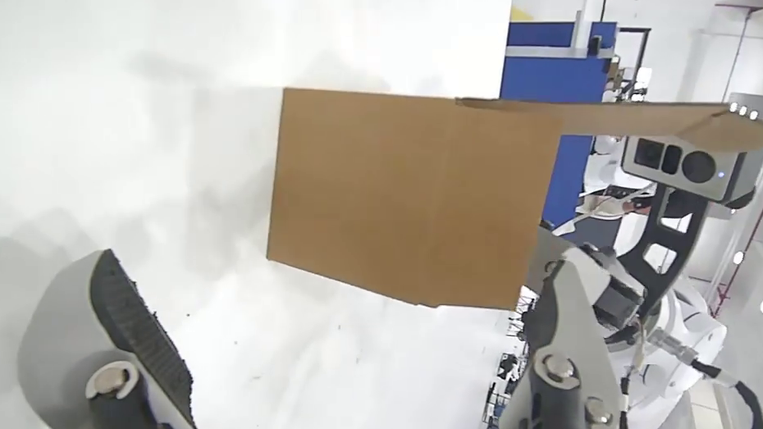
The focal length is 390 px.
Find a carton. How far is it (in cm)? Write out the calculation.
Location: (404, 209)
Edges: (524, 274), (530, 102)
Apparent span = √((530 − 524)² + (274 − 102)²) = 172 px
Actual span ≈ 6.4 cm
Depth = focal length × actual span ÷ apparent span = 390 × 6.4 ÷ 172 = 14.5 cm
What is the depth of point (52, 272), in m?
0.11
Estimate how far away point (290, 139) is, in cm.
17.5
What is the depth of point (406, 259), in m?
0.17
